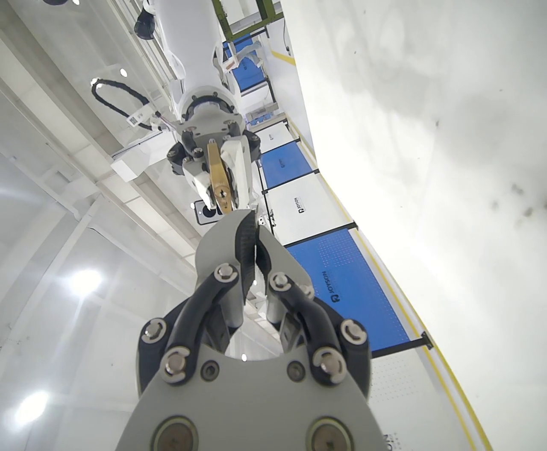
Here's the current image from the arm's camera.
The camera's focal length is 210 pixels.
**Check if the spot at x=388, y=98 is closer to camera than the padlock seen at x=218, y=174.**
no

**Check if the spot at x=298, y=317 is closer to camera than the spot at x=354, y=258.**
yes

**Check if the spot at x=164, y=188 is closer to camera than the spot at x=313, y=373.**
no

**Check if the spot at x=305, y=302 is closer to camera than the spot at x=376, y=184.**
yes

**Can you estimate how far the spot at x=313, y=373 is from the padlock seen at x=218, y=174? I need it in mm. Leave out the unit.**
125

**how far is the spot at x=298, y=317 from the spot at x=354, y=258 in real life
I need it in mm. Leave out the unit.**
2597

